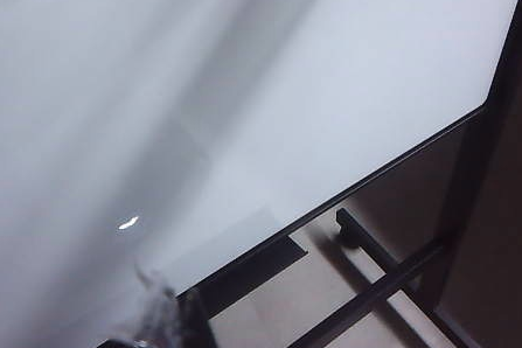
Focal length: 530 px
1. I'd like the distance from the camera to the whiteboard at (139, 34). (Unit: m)
0.333
2. Which way must you shift to be aligned with the whiteboard: left or right?
left
